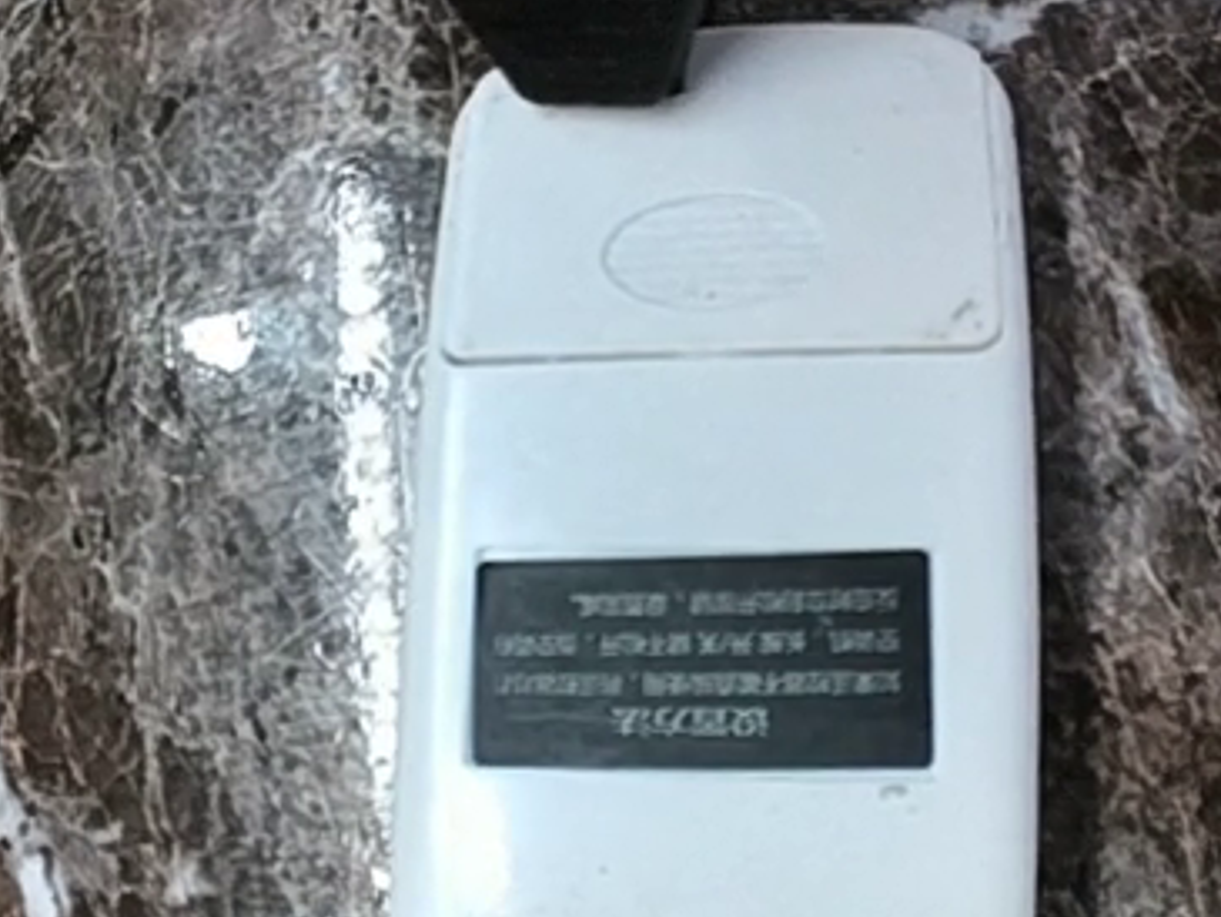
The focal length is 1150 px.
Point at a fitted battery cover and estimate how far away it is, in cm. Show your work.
Position in the image: (717, 249)
Endpoints: (449, 199), (1014, 185)
Span in the image = sqrt((1014 - 449)^2 + (199 - 185)^2) = 565 px
Real span ≈ 5.1 cm
Distance from the camera = focal length * real span / span in the image = 1150 * 5.1 / 565 = 10.4 cm
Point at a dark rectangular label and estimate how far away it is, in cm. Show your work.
Position in the image: (707, 660)
Endpoints: (473, 662), (928, 662)
Span in the image = 928 - 473 = 455 px
Real span ≈ 3.6 cm
Distance from the camera = focal length * real span / span in the image = 1150 * 3.6 / 455 = 9.1 cm
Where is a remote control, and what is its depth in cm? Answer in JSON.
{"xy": [720, 724], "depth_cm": 8.8}
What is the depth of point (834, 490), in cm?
9.0
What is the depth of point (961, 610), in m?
0.087
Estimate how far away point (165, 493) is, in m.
0.119
